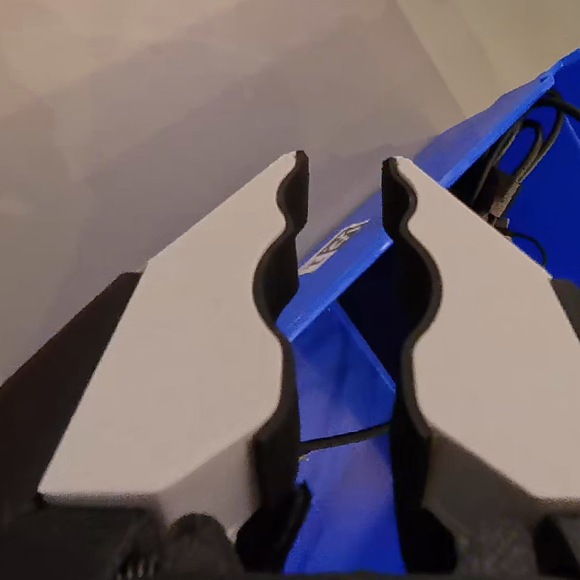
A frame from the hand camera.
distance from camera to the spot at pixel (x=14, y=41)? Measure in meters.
That's 0.244 m.
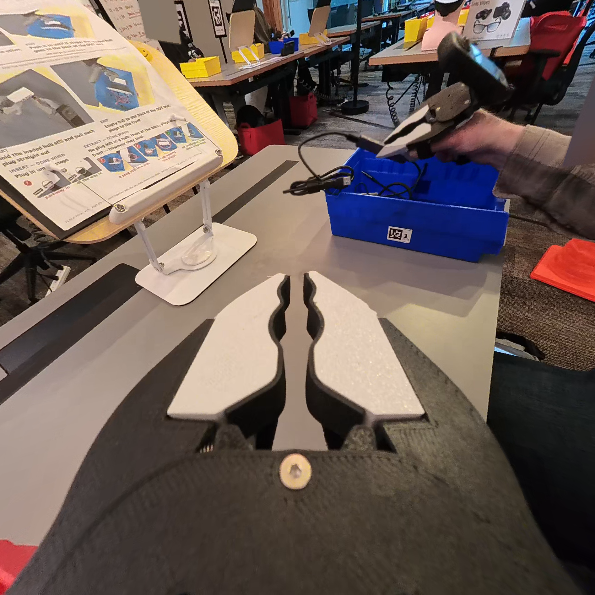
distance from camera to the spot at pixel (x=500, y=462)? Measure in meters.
That's 0.054 m.
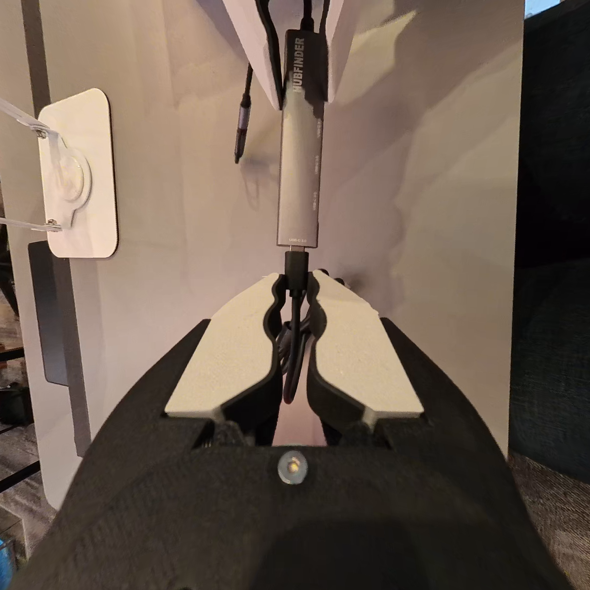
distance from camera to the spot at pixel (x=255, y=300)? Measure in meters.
That's 0.103 m.
